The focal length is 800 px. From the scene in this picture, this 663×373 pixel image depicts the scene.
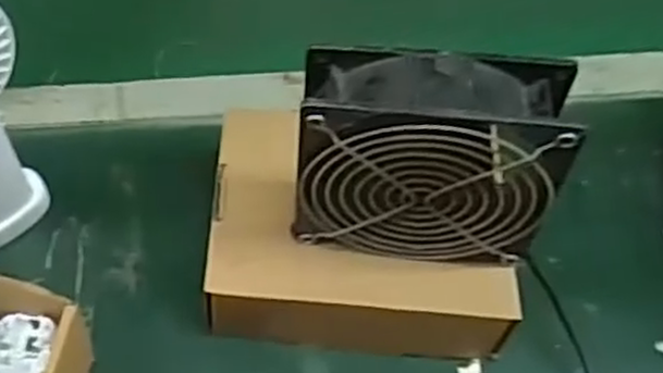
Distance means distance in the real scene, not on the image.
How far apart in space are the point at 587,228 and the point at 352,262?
6.71 inches

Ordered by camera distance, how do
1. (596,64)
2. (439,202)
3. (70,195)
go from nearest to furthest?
(439,202), (70,195), (596,64)

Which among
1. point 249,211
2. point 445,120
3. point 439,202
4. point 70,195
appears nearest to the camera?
point 445,120

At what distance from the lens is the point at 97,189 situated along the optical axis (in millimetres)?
511

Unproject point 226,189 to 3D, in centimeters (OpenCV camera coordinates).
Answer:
(-6.1, 0.2, 46.2)

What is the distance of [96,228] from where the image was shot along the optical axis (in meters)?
0.50

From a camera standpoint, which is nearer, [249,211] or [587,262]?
[249,211]

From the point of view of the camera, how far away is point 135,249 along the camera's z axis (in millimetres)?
493

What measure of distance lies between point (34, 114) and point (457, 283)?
0.30m

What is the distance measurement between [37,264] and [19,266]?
1.3 cm

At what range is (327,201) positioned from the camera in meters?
0.41

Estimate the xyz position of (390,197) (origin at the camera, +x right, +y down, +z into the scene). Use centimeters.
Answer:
(2.7, 0.5, 40.5)

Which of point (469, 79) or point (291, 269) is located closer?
point (469, 79)

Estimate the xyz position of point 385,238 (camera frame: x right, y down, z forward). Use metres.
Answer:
(0.027, 0.027, 0.440)

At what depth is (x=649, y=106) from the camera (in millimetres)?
569

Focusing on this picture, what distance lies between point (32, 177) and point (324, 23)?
428 mm

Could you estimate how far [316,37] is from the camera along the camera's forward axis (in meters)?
0.84

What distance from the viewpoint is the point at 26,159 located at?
0.51 meters

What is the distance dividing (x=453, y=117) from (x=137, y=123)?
260 mm

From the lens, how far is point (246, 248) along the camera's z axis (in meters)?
0.44

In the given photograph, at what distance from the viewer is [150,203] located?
0.51m

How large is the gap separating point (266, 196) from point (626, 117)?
255 millimetres

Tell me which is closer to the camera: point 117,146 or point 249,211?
point 249,211
